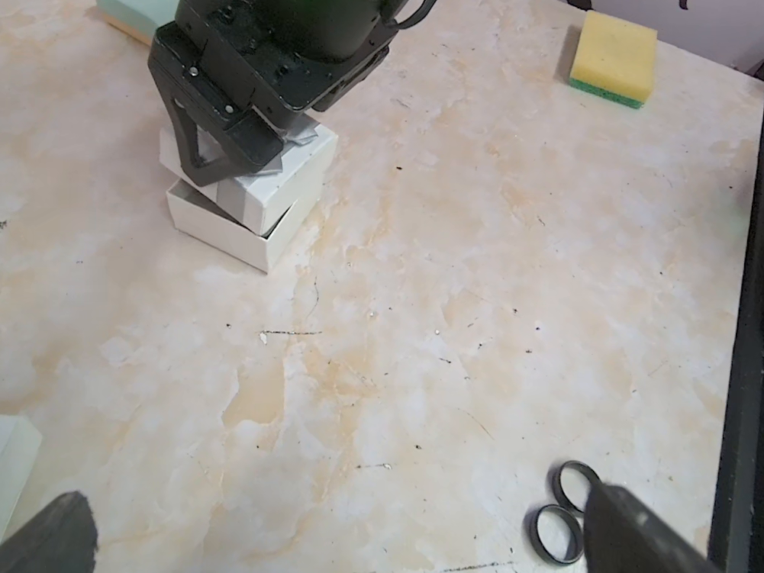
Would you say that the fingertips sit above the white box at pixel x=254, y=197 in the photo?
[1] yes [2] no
[2]
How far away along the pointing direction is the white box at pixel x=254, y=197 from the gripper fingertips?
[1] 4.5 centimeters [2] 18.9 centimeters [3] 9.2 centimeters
[2]
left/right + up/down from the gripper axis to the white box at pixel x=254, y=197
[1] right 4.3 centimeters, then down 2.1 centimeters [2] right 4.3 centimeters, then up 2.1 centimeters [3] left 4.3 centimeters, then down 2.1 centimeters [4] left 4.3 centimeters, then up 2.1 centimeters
[3]
